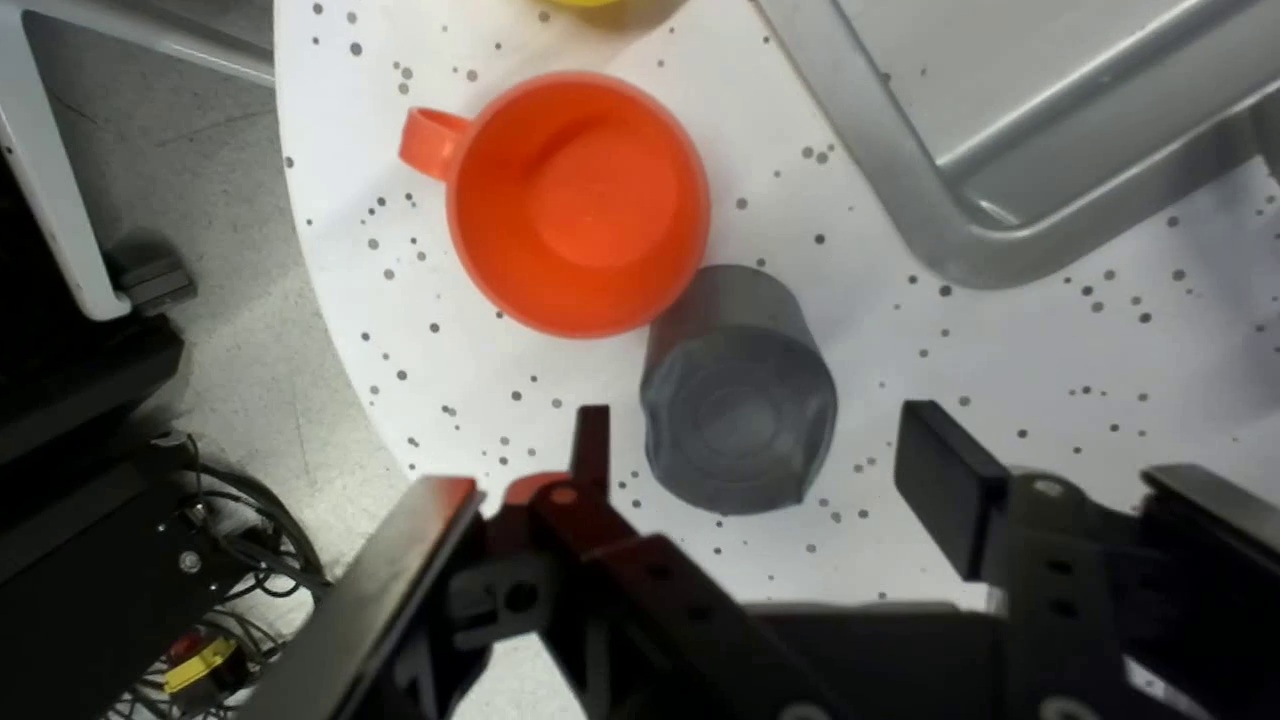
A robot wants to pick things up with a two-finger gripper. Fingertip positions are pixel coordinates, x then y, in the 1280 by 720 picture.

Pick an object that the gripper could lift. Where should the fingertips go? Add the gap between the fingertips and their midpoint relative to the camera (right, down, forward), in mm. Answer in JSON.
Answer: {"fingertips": [[522, 390], [775, 211]], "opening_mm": 76, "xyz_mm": [0, -13, 175]}

